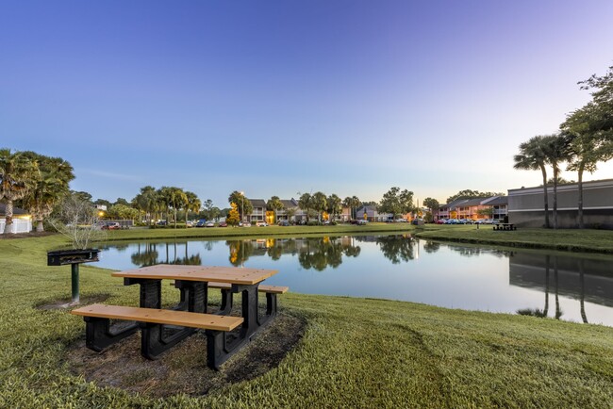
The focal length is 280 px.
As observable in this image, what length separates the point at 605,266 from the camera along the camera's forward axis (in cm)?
1474

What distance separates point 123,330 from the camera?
3.81 meters

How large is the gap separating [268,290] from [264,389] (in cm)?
189

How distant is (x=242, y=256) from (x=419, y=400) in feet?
61.5

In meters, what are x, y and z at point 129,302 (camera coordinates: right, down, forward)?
(-3.37, 1.88, 5.37)

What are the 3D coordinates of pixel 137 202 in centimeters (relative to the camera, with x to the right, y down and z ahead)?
(-4026, -56, 6700)

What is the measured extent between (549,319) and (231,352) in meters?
8.14

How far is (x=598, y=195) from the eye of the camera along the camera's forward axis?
97.1 ft

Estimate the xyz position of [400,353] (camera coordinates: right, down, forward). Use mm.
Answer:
(1102, 1755, 3307)

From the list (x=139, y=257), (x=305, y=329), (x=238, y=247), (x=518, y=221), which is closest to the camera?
(x=305, y=329)

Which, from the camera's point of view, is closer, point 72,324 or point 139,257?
point 72,324

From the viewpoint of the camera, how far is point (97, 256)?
528 cm

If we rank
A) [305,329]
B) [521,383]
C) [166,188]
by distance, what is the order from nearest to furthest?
1. [521,383]
2. [305,329]
3. [166,188]

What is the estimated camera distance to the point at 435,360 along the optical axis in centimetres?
315

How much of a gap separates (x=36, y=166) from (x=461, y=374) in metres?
34.5

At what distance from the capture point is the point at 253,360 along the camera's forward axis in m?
3.26

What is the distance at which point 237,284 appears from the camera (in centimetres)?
353

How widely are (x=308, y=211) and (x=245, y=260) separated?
5073 centimetres

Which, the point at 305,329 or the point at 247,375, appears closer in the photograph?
the point at 247,375

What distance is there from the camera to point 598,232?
24812 millimetres

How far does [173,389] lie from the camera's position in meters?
2.72

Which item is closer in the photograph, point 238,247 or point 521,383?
point 521,383

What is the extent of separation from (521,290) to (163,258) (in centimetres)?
2048
